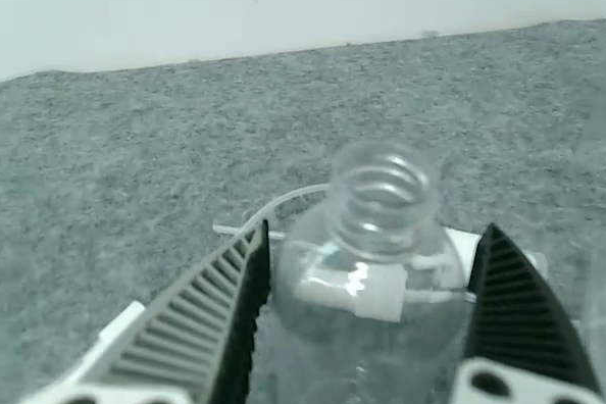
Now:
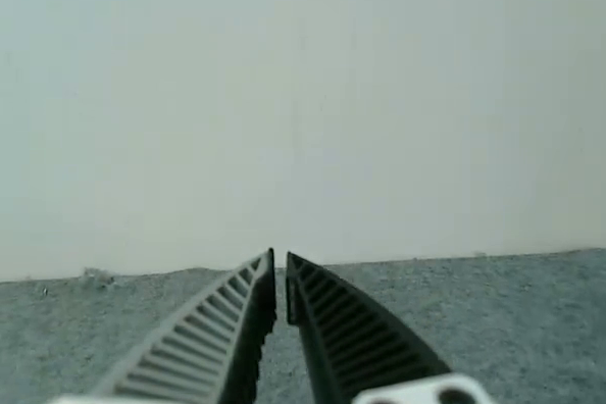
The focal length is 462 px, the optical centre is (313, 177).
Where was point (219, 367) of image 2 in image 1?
on the gripper
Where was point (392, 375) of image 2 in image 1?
on the gripper
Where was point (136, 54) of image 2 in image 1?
out of view
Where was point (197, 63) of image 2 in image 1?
out of view
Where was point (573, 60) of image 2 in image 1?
out of view
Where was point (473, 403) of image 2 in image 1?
on the gripper
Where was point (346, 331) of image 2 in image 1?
on the gripper
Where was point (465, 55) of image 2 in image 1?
out of view
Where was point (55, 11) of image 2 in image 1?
out of view
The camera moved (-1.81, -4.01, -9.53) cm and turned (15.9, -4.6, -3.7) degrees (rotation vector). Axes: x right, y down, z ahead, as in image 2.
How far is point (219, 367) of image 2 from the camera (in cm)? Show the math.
Match in image 1: it moves with the camera, so can't triangulate
Estimated depth: about 8.3 cm
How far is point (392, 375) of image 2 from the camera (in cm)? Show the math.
Match in image 1: it moves with the camera, so can't triangulate
Estimated depth: about 8.3 cm
